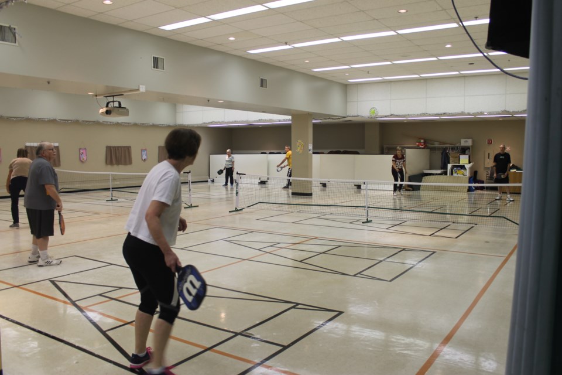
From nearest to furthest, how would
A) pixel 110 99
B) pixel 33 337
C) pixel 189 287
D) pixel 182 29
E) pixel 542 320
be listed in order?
1. pixel 542 320
2. pixel 189 287
3. pixel 33 337
4. pixel 182 29
5. pixel 110 99

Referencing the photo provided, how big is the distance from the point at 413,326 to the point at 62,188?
17594 mm

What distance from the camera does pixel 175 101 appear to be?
1239 centimetres

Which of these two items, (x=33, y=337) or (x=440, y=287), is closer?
(x=33, y=337)

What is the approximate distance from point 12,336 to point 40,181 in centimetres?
263

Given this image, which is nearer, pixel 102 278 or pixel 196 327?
pixel 196 327

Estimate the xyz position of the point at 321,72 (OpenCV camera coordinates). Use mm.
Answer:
(1349, -3851, 15281)

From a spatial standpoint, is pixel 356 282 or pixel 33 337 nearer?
pixel 33 337

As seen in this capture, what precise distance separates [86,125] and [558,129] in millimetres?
20284

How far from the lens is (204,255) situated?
22.9ft

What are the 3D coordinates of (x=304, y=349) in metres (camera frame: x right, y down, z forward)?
(0.19, 1.30, 3.64)

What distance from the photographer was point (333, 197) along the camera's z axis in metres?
16.6

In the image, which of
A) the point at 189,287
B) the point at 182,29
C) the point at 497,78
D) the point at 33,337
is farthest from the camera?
the point at 497,78

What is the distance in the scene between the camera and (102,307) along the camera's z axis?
182 inches

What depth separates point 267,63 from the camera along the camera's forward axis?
1383 centimetres

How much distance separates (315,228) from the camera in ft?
31.1

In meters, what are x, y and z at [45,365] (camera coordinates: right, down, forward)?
(-1.75, 1.32, 3.38)

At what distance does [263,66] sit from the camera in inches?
539

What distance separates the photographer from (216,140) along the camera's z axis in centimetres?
2594

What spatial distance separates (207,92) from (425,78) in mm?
8510

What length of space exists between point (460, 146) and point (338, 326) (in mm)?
18313

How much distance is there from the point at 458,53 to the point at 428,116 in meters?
4.65

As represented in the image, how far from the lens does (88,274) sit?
589cm
